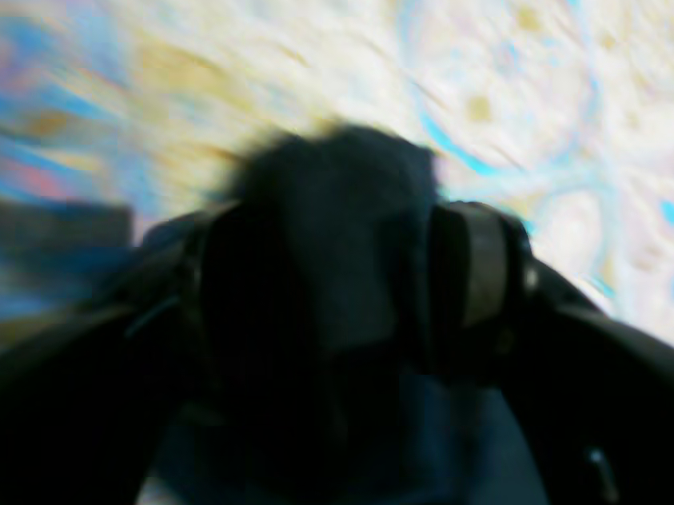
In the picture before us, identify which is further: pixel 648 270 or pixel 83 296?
pixel 648 270

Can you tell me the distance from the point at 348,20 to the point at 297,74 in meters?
0.027

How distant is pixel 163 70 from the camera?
132 millimetres

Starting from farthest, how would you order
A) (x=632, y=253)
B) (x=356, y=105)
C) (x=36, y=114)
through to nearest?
(x=632, y=253), (x=356, y=105), (x=36, y=114)

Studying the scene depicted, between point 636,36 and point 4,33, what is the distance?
0.228 meters

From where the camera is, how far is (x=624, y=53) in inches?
7.01

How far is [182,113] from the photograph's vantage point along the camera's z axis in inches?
5.27

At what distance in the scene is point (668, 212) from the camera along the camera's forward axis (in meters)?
0.186

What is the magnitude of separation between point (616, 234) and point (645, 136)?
4.6 cm

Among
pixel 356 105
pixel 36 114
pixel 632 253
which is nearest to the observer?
pixel 36 114

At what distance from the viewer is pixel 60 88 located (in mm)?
125

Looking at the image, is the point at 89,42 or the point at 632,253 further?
the point at 632,253

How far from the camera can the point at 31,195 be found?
12.5cm

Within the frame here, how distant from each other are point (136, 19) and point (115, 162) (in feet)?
0.139

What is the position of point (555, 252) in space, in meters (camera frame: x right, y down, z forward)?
(0.088, 0.000, 0.170)

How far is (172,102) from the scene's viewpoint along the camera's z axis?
13.3 cm

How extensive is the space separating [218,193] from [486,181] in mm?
97

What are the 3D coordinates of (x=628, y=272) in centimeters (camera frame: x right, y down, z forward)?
(12.5, 0.8, 18.0)

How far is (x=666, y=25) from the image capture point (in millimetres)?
184

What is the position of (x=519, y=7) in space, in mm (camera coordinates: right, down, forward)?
(70, -94, 164)

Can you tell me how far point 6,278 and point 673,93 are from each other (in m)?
0.260

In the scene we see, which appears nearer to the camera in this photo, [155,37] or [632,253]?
[155,37]

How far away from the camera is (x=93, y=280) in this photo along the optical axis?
129mm
